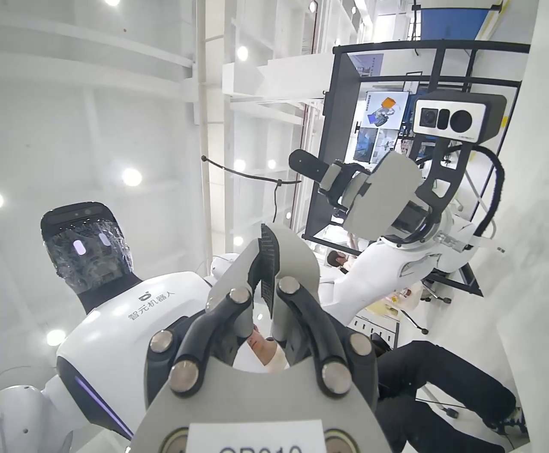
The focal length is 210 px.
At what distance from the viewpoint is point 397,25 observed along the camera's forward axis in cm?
337.8

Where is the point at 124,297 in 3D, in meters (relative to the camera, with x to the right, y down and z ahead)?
(-0.263, 0.117, 0.368)

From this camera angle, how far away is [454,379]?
661 millimetres

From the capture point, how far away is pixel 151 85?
2.715 m

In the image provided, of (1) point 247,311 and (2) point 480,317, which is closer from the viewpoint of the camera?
(1) point 247,311

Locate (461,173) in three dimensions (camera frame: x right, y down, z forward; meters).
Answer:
(0.178, -0.057, 0.177)

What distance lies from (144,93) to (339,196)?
3.610 m

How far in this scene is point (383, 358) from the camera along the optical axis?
88.5 cm

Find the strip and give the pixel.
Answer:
[260,177]

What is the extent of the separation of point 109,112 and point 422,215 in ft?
11.478

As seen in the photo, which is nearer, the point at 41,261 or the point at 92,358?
the point at 92,358

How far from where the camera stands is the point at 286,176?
5.259m

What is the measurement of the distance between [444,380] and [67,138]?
3.719 m

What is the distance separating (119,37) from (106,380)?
3.647 metres

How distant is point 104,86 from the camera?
7.579 ft

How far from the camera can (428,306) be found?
2179mm

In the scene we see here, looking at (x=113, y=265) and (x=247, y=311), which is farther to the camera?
(x=113, y=265)

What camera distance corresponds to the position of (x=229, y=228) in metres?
3.995
